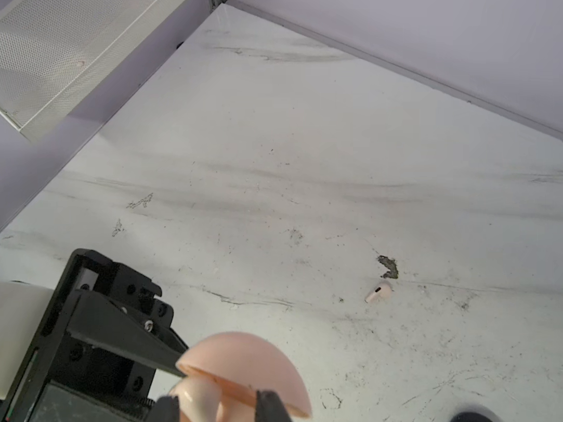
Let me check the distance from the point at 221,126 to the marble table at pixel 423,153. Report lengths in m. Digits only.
0.309

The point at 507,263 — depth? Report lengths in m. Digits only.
0.481

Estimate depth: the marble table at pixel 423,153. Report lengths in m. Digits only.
0.550

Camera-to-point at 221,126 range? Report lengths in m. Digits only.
0.590

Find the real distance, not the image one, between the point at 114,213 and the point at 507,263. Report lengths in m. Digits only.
0.542

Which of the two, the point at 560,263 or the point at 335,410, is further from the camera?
point at 560,263

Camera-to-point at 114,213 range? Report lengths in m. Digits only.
0.531

